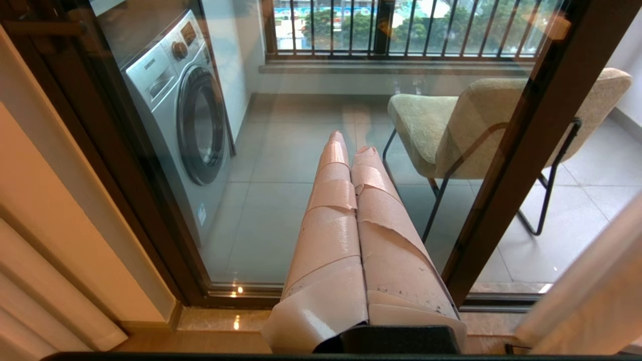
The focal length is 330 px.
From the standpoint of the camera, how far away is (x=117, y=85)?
64.0 centimetres

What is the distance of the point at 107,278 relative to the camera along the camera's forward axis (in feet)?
3.027

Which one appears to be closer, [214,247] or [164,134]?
[164,134]

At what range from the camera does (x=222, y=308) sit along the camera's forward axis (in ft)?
4.118

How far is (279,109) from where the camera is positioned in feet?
2.365

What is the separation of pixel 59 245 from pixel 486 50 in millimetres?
1093

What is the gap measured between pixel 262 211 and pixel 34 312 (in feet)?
2.302

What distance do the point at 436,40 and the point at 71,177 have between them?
0.817m

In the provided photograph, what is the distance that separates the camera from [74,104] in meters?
0.636

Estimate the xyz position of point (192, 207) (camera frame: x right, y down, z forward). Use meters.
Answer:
(-0.373, 0.056, 0.930)

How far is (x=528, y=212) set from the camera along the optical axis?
63.62 inches

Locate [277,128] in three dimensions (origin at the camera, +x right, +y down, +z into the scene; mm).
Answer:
(-104, -139, 756)

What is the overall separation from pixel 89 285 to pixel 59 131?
51.2 cm

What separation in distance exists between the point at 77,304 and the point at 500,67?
1.278 meters

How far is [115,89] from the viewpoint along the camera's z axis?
0.642 meters

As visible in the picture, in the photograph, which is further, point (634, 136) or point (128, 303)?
point (634, 136)

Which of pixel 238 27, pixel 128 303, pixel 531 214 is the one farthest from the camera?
pixel 531 214

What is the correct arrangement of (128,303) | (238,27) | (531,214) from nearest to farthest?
(238,27)
(128,303)
(531,214)

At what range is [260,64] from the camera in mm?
647

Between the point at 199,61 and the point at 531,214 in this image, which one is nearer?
the point at 199,61

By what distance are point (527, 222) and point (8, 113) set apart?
1.897 m

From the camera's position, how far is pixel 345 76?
2.204 feet

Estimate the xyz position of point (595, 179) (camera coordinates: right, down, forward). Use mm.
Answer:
(1495, -46, 1739)
